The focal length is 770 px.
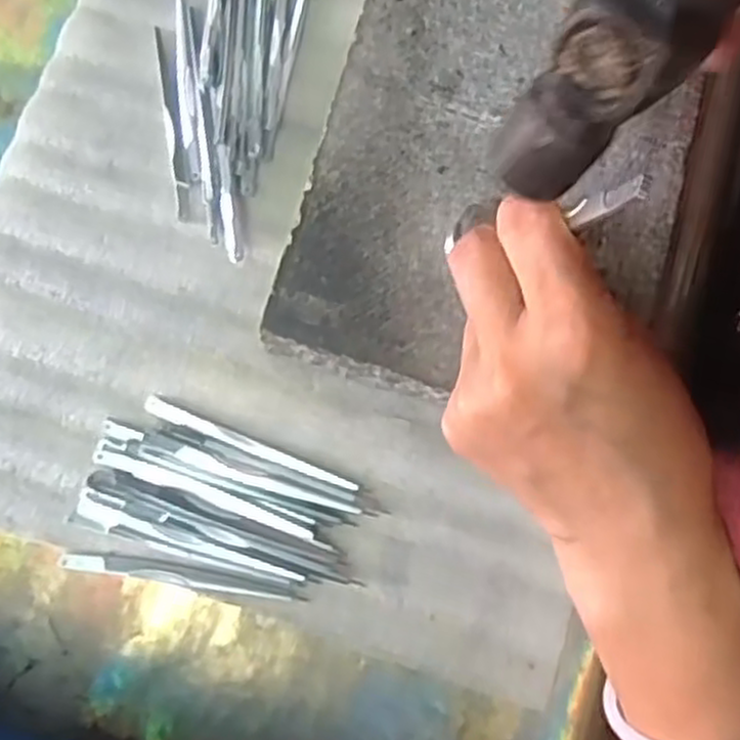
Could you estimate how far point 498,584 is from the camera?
35.6cm

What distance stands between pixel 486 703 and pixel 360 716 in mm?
54

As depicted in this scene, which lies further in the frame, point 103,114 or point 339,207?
point 103,114

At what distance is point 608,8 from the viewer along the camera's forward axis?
0.356ft

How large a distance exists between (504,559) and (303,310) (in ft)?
0.472

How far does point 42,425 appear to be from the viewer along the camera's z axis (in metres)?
0.373

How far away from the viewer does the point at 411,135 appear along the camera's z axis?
1.027 ft

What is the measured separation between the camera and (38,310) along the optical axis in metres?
0.375

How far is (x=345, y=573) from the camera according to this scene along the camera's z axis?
36.0cm

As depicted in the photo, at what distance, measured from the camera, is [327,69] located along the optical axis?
0.377 meters

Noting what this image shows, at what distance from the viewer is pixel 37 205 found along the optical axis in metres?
0.378

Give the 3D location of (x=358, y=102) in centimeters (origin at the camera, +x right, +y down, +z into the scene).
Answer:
(-0.4, -11.4, 31.5)

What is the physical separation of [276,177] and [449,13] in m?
0.114

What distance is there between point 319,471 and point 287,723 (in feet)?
0.345

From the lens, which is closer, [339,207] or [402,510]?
[339,207]

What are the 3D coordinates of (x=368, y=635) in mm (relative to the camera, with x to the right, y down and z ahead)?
(1, 112, 363)

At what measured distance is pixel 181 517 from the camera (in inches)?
14.22

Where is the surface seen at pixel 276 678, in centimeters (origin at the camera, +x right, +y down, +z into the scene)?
(-3.9, 12.9, 36.6)

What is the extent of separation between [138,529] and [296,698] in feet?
0.328

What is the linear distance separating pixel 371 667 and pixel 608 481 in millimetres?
175
